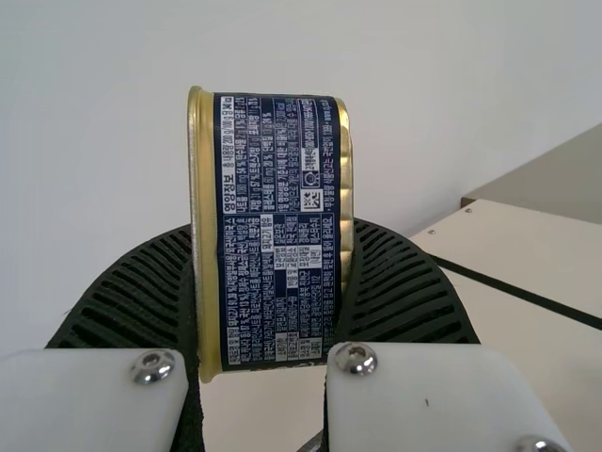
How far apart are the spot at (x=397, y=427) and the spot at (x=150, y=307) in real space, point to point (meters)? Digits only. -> 0.060
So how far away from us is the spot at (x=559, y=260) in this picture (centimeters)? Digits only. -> 59.9
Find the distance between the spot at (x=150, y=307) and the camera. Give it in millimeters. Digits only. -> 87
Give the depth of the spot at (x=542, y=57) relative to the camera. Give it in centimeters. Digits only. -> 94.8
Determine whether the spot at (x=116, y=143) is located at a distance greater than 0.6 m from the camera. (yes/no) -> No.
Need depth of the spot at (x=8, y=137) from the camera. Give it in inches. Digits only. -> 14.1
